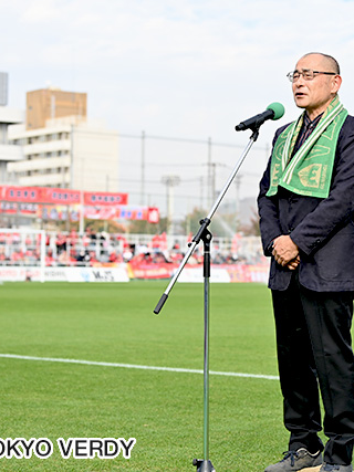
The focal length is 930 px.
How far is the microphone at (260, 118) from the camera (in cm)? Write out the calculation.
Edges: (236, 131), (281, 103)
Real size across the view ≈ 27.8 cm
Size in pixels = √((281 − 236)² + (131 − 103)²) = 53 px
Distance = focal length × real size / size in pixels = 930 × 27.8 / 53 = 487.8 cm
